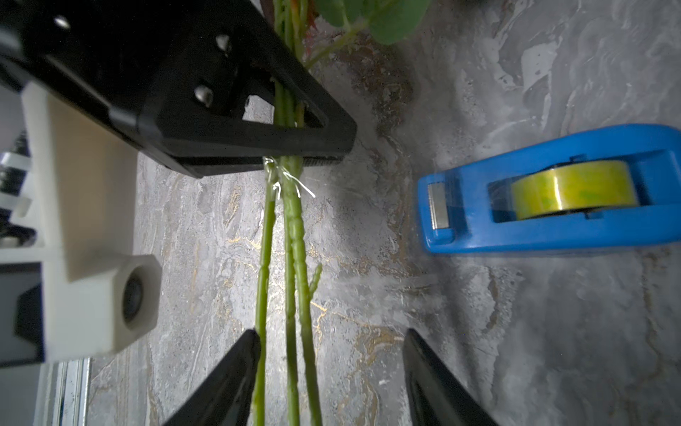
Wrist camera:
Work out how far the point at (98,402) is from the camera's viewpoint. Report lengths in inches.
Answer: 10.1 inches
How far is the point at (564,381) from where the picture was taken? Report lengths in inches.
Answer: 5.4 inches
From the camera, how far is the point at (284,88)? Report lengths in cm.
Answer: 11.3 centimetres
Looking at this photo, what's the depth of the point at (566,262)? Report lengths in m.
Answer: 0.145 metres
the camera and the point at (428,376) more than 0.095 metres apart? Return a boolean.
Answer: false
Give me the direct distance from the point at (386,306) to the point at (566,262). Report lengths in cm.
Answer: 11.3 centimetres
